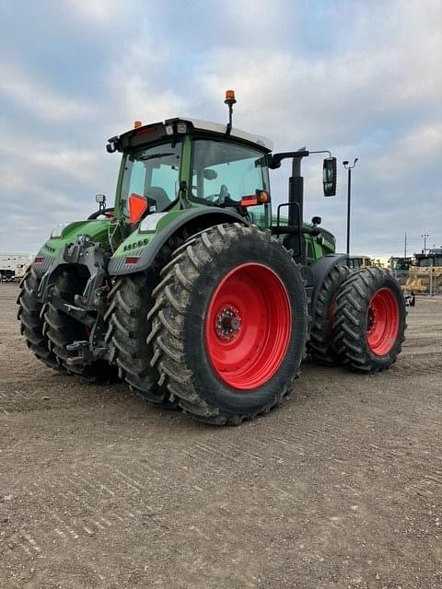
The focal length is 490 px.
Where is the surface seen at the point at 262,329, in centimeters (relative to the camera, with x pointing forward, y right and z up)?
(459, 39, -32)

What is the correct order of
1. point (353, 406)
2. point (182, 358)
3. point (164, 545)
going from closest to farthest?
point (164, 545)
point (182, 358)
point (353, 406)

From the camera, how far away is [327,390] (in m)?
5.02

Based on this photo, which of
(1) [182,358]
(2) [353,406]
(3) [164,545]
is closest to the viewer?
(3) [164,545]

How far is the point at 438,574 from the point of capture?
204 cm

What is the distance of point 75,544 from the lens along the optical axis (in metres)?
2.21

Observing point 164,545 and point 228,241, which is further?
point 228,241

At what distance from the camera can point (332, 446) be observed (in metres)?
3.44

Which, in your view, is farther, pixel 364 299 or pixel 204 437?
pixel 364 299

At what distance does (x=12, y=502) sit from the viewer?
258 centimetres

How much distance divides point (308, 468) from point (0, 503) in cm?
177

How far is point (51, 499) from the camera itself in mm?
2617

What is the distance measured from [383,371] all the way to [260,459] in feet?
10.7

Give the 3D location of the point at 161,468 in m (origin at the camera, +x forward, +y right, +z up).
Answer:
(3.03, -0.37, -1.08)

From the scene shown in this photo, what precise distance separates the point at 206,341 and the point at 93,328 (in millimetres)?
966

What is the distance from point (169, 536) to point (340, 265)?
4547 millimetres

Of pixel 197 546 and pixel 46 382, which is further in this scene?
pixel 46 382

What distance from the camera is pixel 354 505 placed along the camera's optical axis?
2607 mm

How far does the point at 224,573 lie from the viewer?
2035 millimetres

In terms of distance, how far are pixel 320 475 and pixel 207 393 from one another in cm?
104

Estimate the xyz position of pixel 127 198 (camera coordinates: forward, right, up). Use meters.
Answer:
(5.19, -0.99, 1.02)

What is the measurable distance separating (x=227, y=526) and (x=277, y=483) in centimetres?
55

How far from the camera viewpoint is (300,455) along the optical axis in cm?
328
